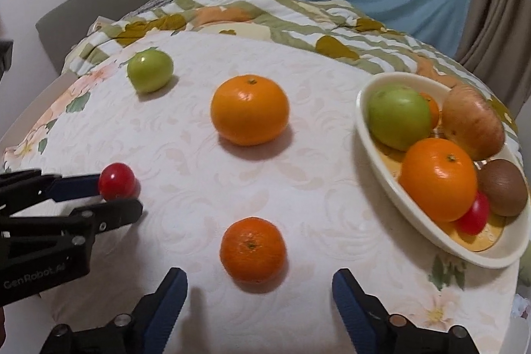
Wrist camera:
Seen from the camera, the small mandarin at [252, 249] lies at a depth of 11.3 cm.
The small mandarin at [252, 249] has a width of 3.4 cm.
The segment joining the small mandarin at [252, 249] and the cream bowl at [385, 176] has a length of 8.4 cm.
